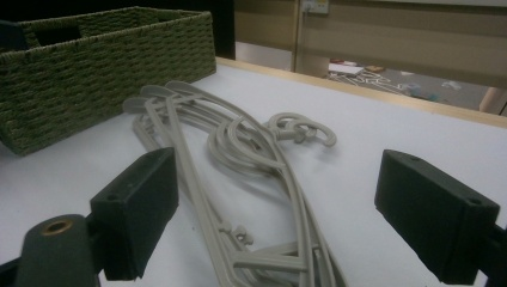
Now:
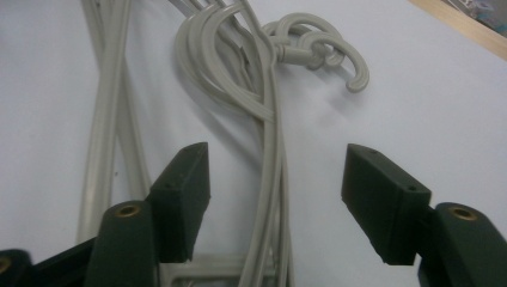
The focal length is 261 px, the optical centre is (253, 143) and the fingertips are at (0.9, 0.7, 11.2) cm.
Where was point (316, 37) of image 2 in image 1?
[294, 123]
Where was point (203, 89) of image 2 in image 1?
[233, 166]
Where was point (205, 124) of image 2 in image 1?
[241, 188]
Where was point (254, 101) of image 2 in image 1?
[270, 160]
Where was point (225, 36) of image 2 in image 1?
[239, 135]
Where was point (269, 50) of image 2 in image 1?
[270, 134]
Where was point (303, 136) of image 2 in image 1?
[307, 181]
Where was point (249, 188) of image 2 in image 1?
[284, 218]
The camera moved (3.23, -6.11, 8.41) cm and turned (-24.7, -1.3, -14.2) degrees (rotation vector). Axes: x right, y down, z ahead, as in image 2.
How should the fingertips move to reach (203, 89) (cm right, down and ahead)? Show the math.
In image 1: (233, 166)
Lens distortion: small
Corrected for the turn = (233, 166) rotated by (24.7, 1.3, 14.2) degrees = (247, 46)
Shift in x = 247 − 203 = 44 px
Pixels from centre = 247 − 253 = -6 px
Depth = (focal length × move right − pixels from centre × move ahead) ÷ shift = (261 × 3.23 − (-6) × 8.41) ÷ 44 = (843.03 − (-50.46)) ÷ 44 = 893.49 ÷ 44 = 20.3 cm
Right of the camera = (x − centre x) × depth ÷ focal length = (203 − 253) × 20.3 ÷ 261 = -3.9 cm
Down from the camera = (y − centre y) × depth ÷ focal length = (89 − 143) × 20.3 ÷ 261 = -4.2 cm
Offset = (right, down, depth) − fingertips = (-3.9, -4.2, 20.3) − (0.9, 0.7, 11.2) = (-4.8, -4.9, 9.1) cm
Between the fingers? no
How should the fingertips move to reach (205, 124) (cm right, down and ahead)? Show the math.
In image 1: (241, 188)
Lens distortion: small
Corrected for the turn = (241, 188) rotated by (24.7, 1.3, 14.2) degrees = (250, 71)
Shift in y = 71 − 124 = -53 px
Pixels from centre = 71 − 143 = -72 px
Depth = (focal length × move down − pixels from centre × move ahead) ÷ shift = (261 × (-6.11) − (-72) × 8.41) ÷ (-53) = (-1594.71 − (-605.52)) ÷ (-53) = -989.19 ÷ (-53) = 18.7 cm
Right of the camera = (x − centre x) × depth ÷ focal length = (205 − 253) × 18.7 ÷ 261 = -3.4 cm
Down from the camera = (y − centre y) × depth ÷ focal length = (124 − 143) × 18.7 ÷ 261 = -1.4 cm
Offset = (right, down, depth) − fingertips = (-3.4, -1.4, 18.7) − (0.9, 0.7, 11.2) = (-4.3, -2.1, 7.5) cm
Between the fingers? no
